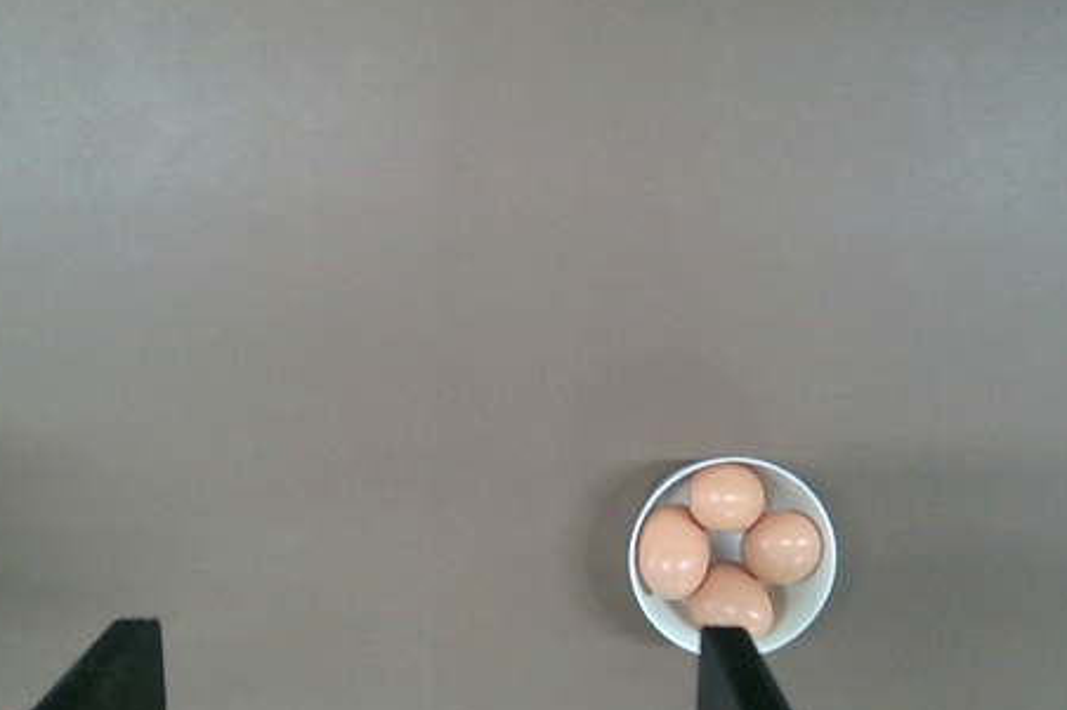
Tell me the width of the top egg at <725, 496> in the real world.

approximately 4.2 cm

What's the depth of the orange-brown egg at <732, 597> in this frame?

approximately 51.5 cm

